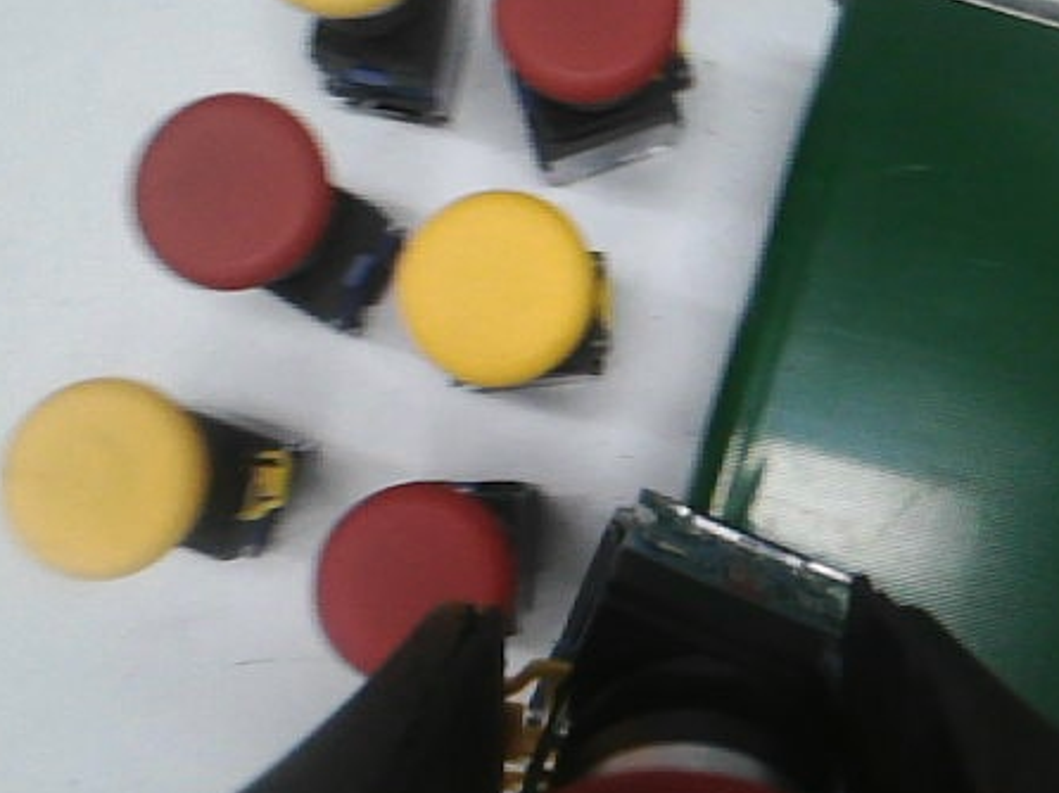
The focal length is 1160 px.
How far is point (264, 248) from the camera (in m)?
0.23
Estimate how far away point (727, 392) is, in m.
0.23
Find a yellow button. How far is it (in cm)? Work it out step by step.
Position in the image: (105, 478)
Edge pixels: (44, 558), (165, 397)
Apparent size = sqrt((165 - 44)^2 + (558 - 397)^2) = 201 px
Actual size: about 3.7 cm
Distance from the camera = focal length * actual size / apparent size = 1160 * 3.7 / 201 = 21.4 cm
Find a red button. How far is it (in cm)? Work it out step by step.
Position in the image: (231, 184)
Edge pixels: (206, 98), (256, 286)
Apparent size = sqrt((256 - 206)^2 + (286 - 98)^2) = 195 px
Actual size: about 3.7 cm
Distance from the camera = focal length * actual size / apparent size = 1160 * 3.7 / 195 = 22.0 cm
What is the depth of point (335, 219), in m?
0.26
